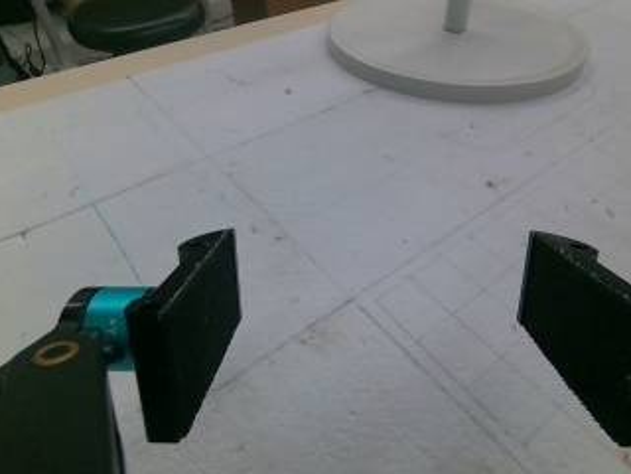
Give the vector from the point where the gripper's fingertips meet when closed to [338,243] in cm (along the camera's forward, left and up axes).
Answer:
(8.6, 0.5, 0.4)

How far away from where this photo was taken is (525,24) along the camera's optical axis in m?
0.357

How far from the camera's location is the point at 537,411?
140 millimetres

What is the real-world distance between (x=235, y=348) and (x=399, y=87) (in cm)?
22.0

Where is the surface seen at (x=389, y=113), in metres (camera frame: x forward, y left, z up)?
(0.281, -0.049, 0.082)

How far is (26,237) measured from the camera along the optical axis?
0.209 metres

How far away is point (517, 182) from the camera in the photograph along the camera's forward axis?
226 mm

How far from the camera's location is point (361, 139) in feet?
0.854

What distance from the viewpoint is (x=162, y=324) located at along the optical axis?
0.069 metres

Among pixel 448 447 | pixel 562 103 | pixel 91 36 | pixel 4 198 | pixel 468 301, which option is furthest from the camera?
pixel 91 36

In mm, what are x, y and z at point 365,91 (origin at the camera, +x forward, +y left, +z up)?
(302, -36, 103)

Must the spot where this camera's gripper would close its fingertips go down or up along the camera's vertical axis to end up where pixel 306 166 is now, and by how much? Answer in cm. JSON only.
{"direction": "up", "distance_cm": 4.7}

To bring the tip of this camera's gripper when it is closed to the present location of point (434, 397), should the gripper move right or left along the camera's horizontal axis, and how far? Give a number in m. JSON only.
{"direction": "right", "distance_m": 0.025}

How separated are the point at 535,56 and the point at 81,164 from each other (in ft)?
1.051

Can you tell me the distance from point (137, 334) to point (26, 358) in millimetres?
15

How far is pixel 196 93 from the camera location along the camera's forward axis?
0.307 m

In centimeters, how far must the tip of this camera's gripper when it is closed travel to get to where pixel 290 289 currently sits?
7.5

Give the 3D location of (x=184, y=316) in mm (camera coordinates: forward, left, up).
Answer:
(76, 23, -14)

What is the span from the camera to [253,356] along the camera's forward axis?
0.160 m

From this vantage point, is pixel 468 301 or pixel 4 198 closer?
pixel 468 301

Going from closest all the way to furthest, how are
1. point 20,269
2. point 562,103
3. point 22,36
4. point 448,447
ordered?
point 448,447 → point 20,269 → point 562,103 → point 22,36

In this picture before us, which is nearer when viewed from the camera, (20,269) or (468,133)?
(20,269)

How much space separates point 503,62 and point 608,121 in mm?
85

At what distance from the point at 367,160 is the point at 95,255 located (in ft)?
0.481

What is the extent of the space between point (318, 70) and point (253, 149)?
11.3 cm

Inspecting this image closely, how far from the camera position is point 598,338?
7.5 cm

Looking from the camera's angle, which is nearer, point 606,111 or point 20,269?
point 20,269
